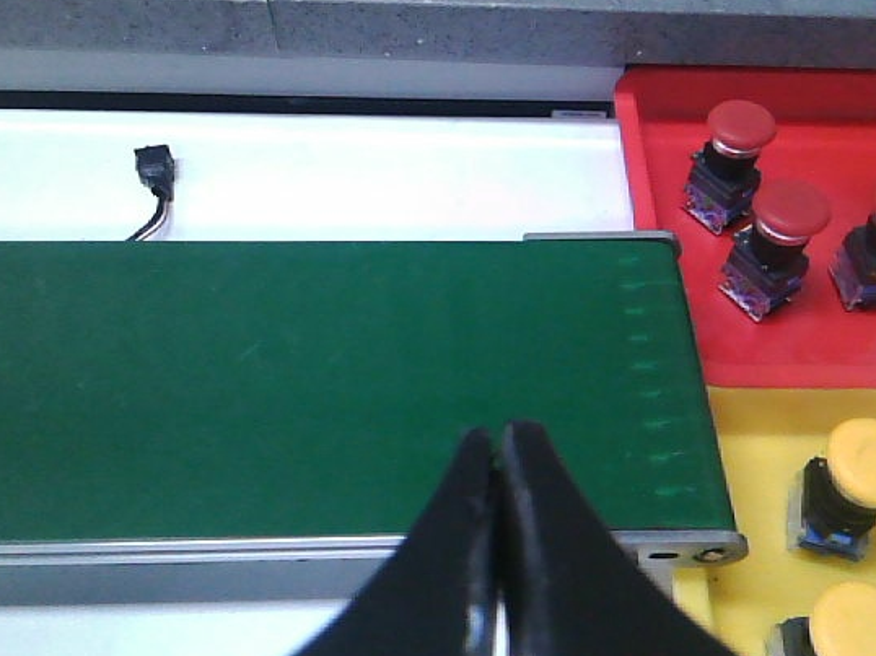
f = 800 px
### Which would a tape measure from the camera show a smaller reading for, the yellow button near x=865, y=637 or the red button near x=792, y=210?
The yellow button.

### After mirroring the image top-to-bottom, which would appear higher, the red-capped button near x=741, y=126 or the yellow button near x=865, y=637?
The yellow button.

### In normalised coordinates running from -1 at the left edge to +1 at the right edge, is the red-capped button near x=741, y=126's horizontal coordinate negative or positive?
Positive.

